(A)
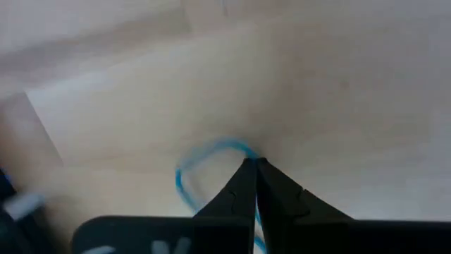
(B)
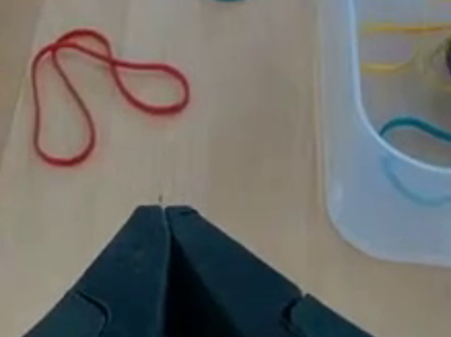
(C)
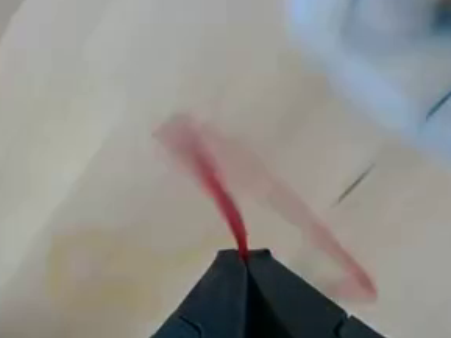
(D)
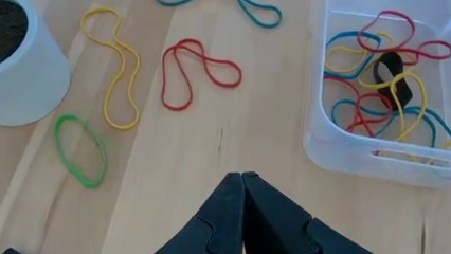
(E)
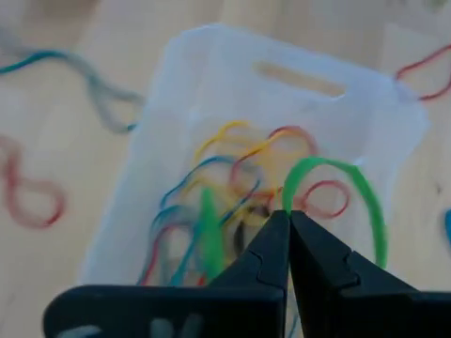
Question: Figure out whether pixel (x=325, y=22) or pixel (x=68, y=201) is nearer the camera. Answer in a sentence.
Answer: In the comparison between pixel (x=68, y=201) and pixel (x=325, y=22), the closer to the camera is pixel (x=68, y=201).

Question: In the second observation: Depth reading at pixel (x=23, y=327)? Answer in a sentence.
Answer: The camera's distance to pixel (x=23, y=327) comes out to 25.5 cm.

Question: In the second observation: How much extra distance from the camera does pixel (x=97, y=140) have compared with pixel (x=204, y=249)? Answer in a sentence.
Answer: The additional distance from the camera to pixel (x=97, y=140), beyond pixel (x=204, y=249), is 21.3 cm.

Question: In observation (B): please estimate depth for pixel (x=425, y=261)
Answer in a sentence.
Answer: The distance between the lens and pixel (x=425, y=261) is 28.6 cm.

